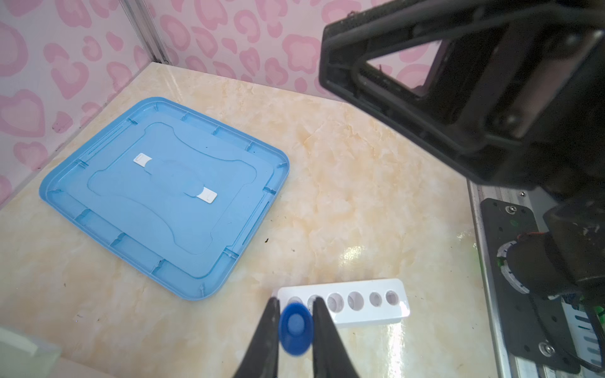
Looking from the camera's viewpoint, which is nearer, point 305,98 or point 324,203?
point 324,203

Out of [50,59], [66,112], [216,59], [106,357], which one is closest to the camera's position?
[106,357]

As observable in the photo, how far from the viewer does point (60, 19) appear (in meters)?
0.364

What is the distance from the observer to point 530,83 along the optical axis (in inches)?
2.62

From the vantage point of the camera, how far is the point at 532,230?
308 mm

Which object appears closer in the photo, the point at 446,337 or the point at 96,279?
the point at 446,337

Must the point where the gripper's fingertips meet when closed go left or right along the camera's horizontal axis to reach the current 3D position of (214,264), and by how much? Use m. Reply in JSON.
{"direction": "left", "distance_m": 0.106}

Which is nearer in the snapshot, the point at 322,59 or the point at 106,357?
the point at 322,59

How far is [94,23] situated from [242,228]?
1.602 ft

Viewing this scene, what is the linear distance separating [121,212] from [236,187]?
17.1 cm

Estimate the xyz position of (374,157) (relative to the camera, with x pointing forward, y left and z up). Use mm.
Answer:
(384, -146, 52)

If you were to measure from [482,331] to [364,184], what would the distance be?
0.227 m

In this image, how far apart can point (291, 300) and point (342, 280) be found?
88mm

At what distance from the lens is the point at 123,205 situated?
32.1 cm

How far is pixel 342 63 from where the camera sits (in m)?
0.079

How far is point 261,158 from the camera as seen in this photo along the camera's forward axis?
0.368 m

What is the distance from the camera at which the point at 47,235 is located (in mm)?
302

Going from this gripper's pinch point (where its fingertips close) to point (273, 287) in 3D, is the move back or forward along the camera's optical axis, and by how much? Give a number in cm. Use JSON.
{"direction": "forward", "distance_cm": 18.2}

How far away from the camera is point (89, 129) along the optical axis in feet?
1.324

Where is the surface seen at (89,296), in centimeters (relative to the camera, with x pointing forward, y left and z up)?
(26.6, 26.0, -12.8)

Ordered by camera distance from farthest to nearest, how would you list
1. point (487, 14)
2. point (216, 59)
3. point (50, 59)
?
point (216, 59)
point (50, 59)
point (487, 14)

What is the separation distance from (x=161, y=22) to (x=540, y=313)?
2.722 ft

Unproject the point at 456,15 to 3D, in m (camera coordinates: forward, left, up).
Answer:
(0.063, -0.049, 0.048)

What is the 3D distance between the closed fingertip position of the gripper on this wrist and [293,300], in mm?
144

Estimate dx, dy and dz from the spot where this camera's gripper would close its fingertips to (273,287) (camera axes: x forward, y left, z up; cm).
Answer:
(18.3, 2.7, -7.0)

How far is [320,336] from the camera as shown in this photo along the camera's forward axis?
67 millimetres

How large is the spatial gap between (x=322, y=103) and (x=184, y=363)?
45.4 centimetres
